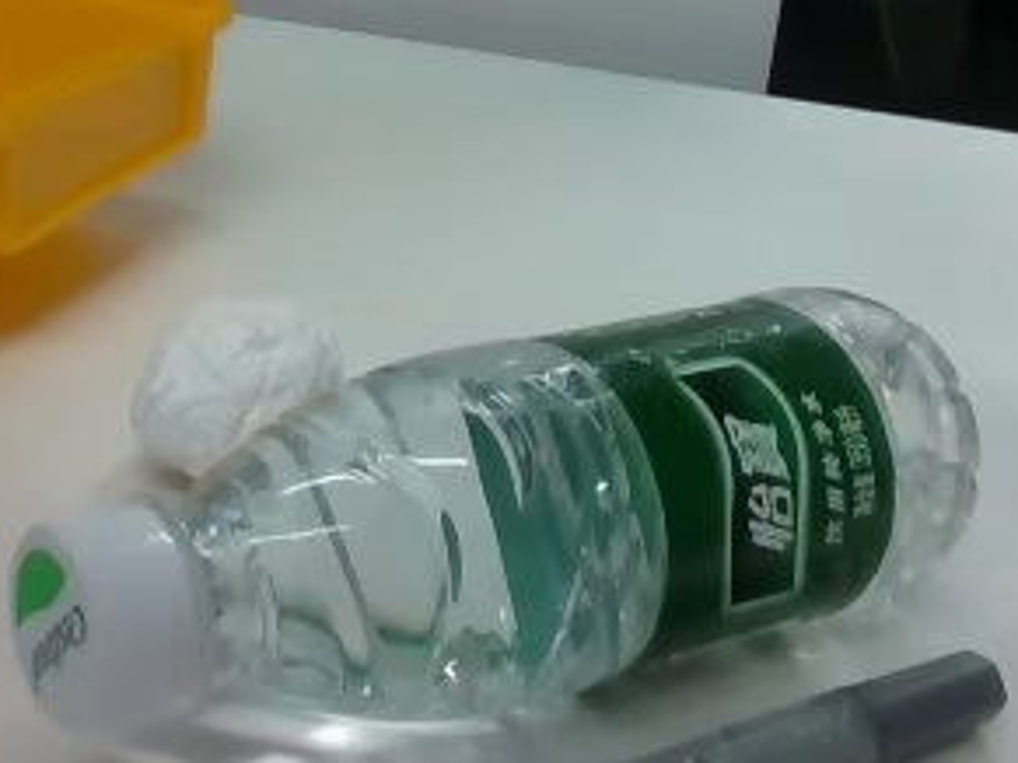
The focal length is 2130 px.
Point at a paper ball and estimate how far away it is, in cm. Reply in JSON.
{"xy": [229, 376], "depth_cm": 41.9}
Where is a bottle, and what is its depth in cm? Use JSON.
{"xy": [550, 488], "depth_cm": 33.5}
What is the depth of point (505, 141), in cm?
68.1
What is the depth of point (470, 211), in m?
0.610
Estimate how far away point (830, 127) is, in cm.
72.7
